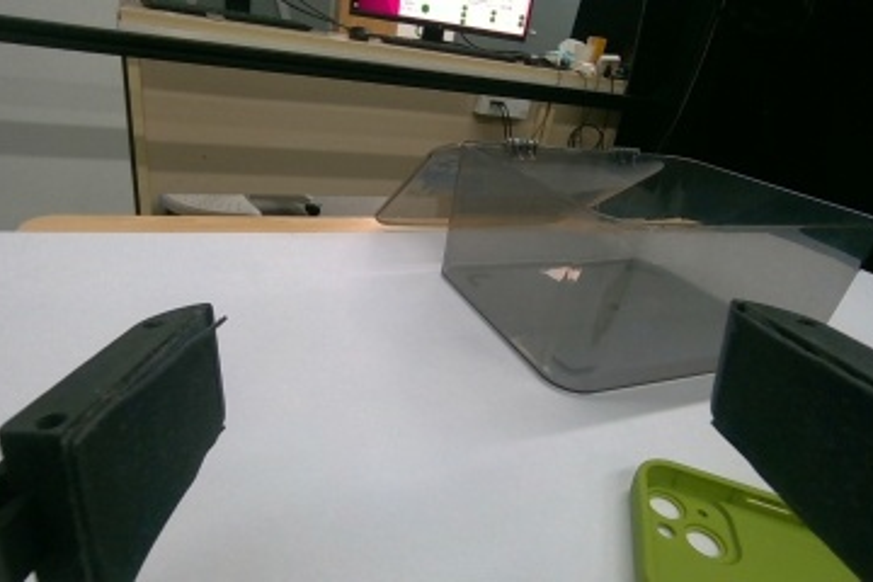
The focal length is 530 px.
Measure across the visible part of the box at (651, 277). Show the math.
Physical span ≈ 25.7 cm
Edge pixels: (447, 248), (838, 304)
Span in pixels = √((838 − 447)² + (304 − 248)²) = 395 px
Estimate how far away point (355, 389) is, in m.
0.26
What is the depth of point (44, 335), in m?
0.27
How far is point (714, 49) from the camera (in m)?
1.34
